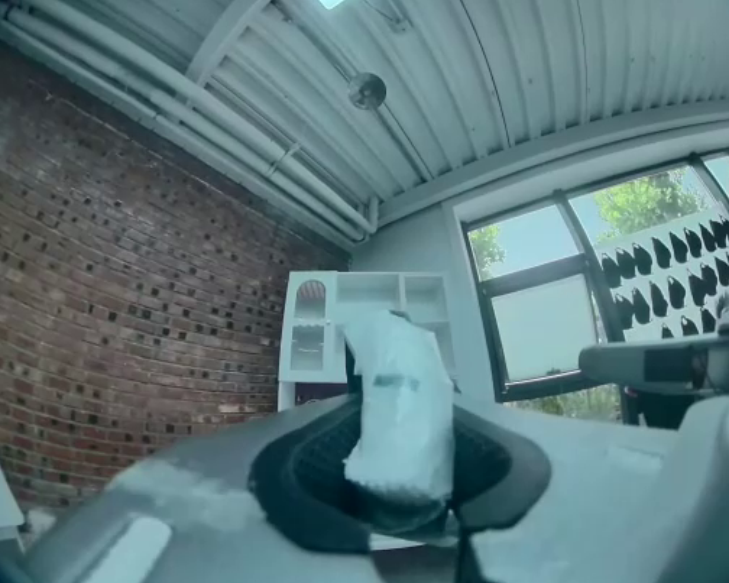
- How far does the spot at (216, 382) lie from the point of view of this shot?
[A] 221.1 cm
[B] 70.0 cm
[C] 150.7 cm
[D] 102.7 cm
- [D] 102.7 cm
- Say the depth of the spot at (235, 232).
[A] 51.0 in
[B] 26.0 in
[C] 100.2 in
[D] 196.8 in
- [A] 51.0 in
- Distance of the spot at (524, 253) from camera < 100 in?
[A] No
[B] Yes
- [B] Yes
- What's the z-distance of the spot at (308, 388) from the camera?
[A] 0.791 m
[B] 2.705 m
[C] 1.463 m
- [C] 1.463 m
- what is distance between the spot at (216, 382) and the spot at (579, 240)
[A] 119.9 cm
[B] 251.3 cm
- [B] 251.3 cm
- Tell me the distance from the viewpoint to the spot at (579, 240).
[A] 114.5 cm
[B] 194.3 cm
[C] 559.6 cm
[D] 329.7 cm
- [A] 114.5 cm
